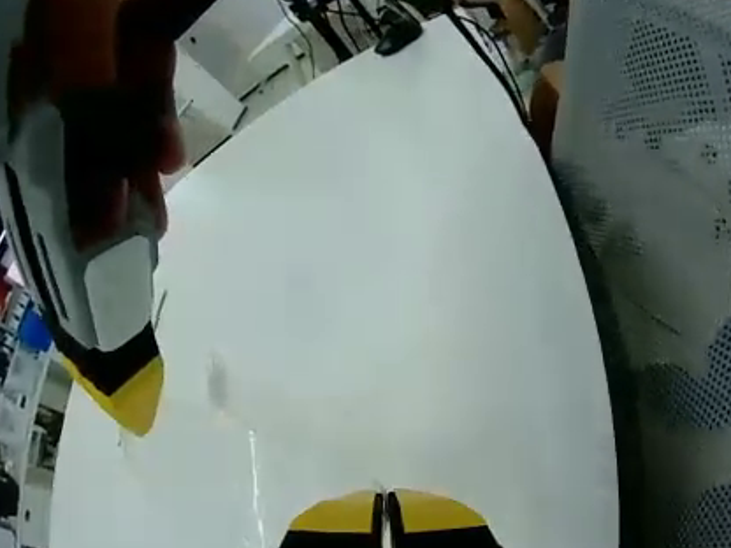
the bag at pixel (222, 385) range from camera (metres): 0.36
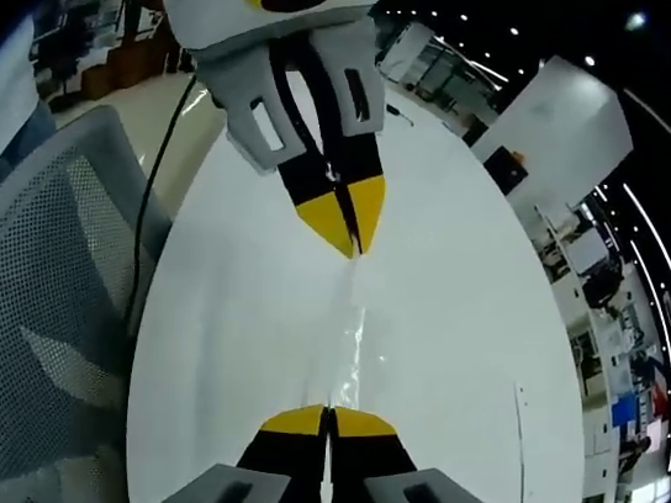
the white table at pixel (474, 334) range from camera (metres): 0.39
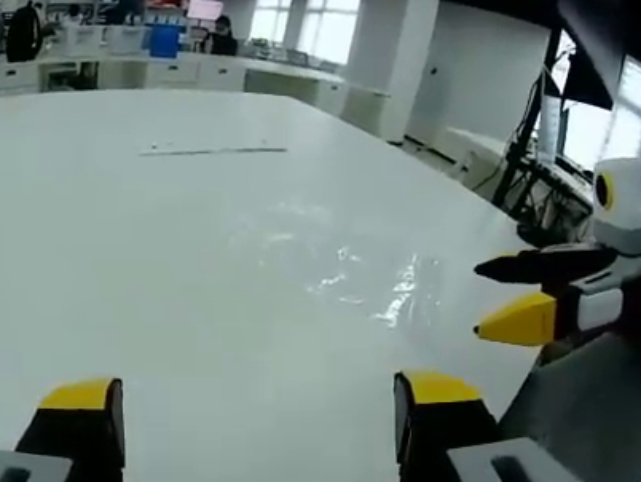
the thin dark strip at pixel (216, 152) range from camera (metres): 0.57
